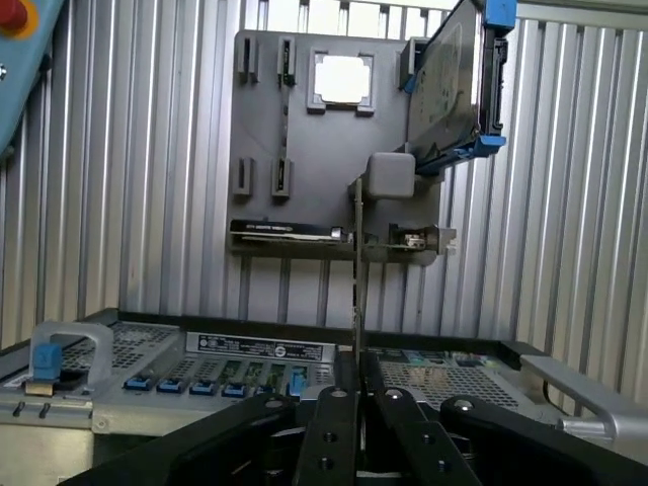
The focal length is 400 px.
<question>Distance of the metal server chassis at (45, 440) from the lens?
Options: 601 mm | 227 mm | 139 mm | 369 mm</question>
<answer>227 mm</answer>
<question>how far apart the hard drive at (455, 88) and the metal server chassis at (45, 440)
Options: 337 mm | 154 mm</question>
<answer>337 mm</answer>
